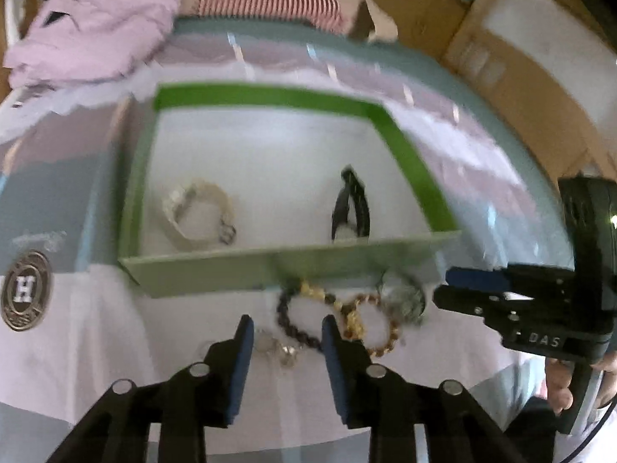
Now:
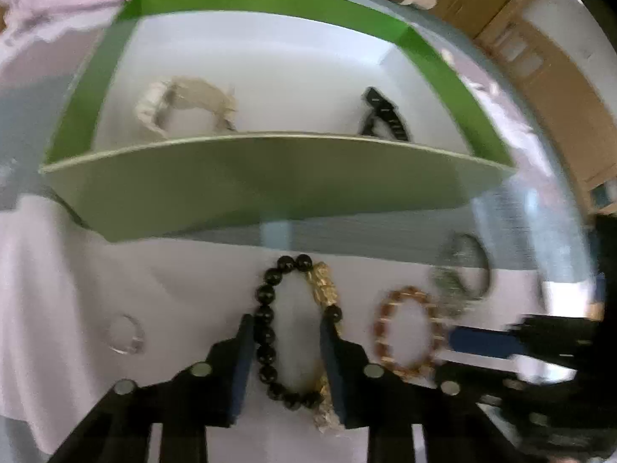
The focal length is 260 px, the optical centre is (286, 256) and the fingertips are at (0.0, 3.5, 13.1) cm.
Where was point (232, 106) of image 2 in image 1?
[237, 204]
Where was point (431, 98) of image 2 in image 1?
[395, 169]
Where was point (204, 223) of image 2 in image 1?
[226, 287]
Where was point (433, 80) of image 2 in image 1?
[397, 154]
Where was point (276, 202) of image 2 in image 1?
[273, 276]
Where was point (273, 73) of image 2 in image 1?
[266, 164]
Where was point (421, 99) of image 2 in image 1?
[387, 170]
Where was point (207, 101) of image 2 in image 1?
[217, 199]
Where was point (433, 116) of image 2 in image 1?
[396, 187]
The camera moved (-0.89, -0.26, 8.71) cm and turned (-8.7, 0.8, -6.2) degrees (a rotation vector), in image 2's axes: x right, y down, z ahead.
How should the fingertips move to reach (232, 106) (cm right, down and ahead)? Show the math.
Match in image 1: (237, 204)
Lens distortion: too large to triangulate
Depth ≈ 13.2 cm
Right of the camera ≈ -3.2 cm
Down from the camera ≈ -8.8 cm
From the fingertips = (right, down, depth) - fingertips = (-3.2, -8.8, 13.2) - (0.0, 3.5, 13.1) = (-3.2, -12.3, 0.1) cm
If I closed now, would that point be between the fingertips? no
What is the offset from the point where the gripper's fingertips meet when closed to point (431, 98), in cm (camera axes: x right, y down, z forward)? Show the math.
Match in image 1: (395, 169)
Lens distortion: too large to triangulate
Depth ≈ 19.1 cm
Right of the camera ≈ 14.2 cm
Down from the camera ≈ -15.6 cm
From the fingertips = (right, down, depth) - fingertips = (14.2, -15.6, 19.1) - (0.0, 3.5, 13.1) = (14.2, -19.1, 6.0) cm
If I closed now, would that point be between the fingertips? no
